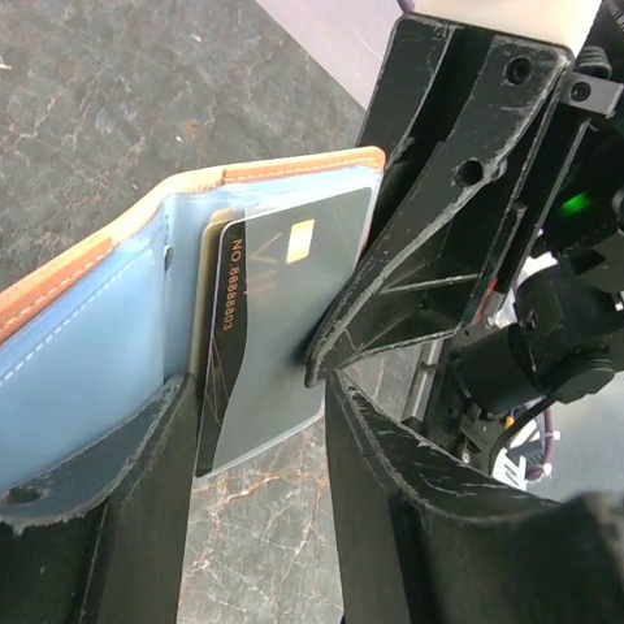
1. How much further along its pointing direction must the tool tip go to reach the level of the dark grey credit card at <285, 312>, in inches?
0.7 inches
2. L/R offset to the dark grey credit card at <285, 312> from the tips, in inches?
right: 0.3 inches
